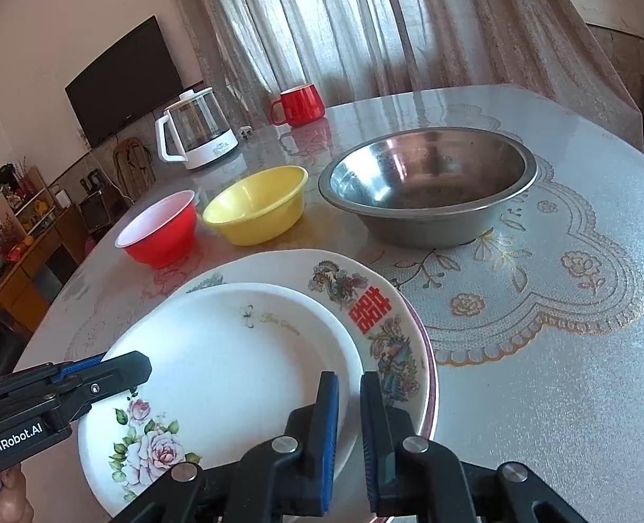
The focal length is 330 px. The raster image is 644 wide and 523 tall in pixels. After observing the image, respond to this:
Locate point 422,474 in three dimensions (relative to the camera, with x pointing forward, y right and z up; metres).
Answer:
(0.061, 0.023, -0.049)

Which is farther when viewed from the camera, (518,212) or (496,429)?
(518,212)

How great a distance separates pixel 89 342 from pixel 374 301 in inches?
13.06

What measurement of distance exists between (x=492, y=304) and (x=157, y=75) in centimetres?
231.1

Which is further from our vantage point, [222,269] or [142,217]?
[142,217]

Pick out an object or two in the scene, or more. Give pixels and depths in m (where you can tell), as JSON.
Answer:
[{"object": "red mug", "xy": [299, 106], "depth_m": 0.662}, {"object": "red bowl", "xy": [162, 232], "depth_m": 0.320}, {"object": "larger patterned plate", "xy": [381, 317], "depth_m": 0.152}, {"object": "yellow bowl", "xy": [258, 203]}, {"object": "round table", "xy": [593, 348], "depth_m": 0.130}, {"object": "steel bowl", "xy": [430, 185], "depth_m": 0.284}]

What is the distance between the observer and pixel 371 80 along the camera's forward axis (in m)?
1.605

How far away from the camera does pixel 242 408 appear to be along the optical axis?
157 millimetres

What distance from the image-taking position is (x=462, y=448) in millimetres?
122

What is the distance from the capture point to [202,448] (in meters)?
0.146

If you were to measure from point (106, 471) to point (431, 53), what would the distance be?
1.945 metres

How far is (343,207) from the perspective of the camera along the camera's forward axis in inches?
8.52

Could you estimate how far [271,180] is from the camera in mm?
366

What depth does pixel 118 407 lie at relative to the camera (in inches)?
6.09

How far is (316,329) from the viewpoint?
0.155 meters

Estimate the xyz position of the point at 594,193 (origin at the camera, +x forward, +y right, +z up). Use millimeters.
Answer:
(232, 264, 77)

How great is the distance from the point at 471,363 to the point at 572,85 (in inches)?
70.86

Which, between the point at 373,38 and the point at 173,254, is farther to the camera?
the point at 373,38
